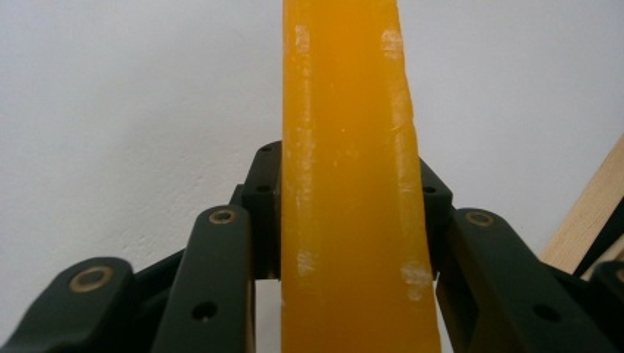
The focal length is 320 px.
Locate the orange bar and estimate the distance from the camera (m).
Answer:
(351,183), 0.076 m

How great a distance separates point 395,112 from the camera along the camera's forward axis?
0.270ft

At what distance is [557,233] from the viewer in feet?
0.589

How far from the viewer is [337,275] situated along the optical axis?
6.9cm

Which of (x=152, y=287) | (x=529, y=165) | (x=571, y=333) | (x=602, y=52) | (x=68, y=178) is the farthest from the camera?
(x=602, y=52)

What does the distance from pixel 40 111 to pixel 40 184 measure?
42 millimetres

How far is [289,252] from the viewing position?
0.071 metres

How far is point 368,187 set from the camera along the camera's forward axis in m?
0.076

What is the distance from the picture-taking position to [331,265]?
0.070 meters

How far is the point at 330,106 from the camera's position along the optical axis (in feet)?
0.270

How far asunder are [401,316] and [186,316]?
4.3 centimetres

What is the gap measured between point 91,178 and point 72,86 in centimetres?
5.7

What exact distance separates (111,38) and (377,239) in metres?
0.200

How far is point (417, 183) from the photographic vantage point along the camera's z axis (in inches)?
3.02

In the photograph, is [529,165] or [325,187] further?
[529,165]

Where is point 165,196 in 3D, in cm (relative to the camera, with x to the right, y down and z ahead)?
(-7.6, 1.1, 16.7)

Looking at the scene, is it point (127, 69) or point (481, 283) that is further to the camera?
point (127, 69)

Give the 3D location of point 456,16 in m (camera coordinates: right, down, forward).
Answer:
(0.097, -0.105, 0.208)
